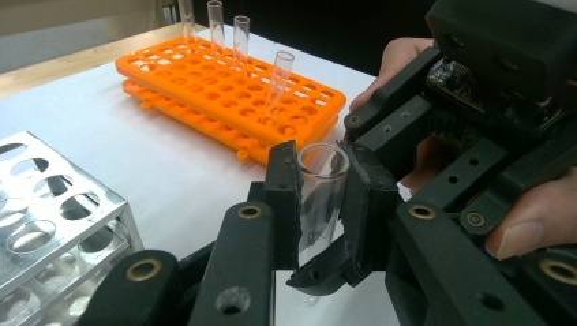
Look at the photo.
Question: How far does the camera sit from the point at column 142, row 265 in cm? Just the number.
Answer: 6.0

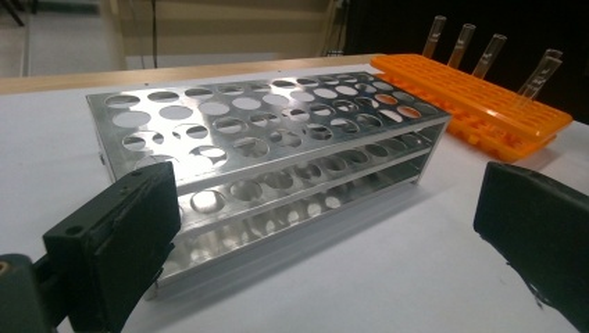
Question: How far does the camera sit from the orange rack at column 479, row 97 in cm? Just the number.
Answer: 38.0

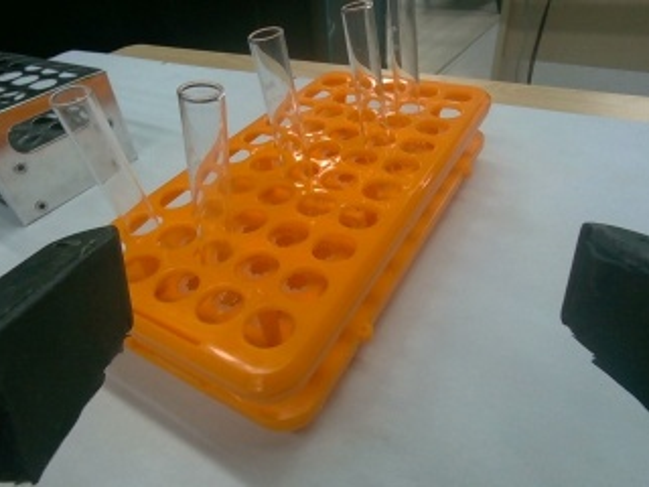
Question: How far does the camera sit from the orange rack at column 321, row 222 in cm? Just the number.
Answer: 19.1

